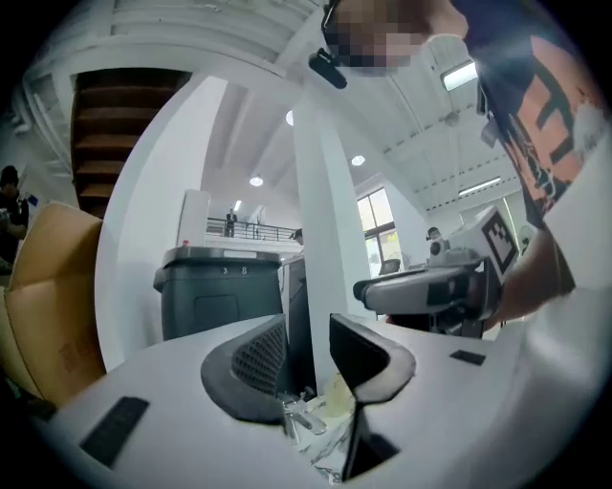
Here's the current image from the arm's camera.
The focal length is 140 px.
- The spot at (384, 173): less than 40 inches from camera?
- No
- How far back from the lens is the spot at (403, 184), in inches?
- I'd estimate 84.9 inches.
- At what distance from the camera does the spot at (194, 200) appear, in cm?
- It's about 111.3 centimeters away.
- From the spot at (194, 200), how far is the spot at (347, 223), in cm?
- 135.7 centimeters
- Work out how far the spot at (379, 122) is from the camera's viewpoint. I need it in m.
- 1.318 meters.
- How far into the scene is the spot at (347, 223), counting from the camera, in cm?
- 62.6 centimeters from the camera.
